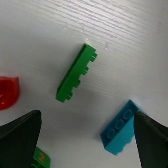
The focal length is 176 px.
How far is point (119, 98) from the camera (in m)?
0.224
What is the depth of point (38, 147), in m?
0.231
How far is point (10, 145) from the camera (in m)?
0.096
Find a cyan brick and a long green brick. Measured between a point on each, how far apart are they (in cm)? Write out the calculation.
Cyan brick: pixel (119, 131), depth ≈ 20.5 cm
Long green brick: pixel (76, 73), depth ≈ 17.5 cm
Offset in the image plane ≈ 8.0 cm
Depth offset = 20.5 - 17.5 = 3.0 cm
Distance = √(offset in the image plane² + depth offset²) = √(8.0² + 3.0²) = 8.5 cm
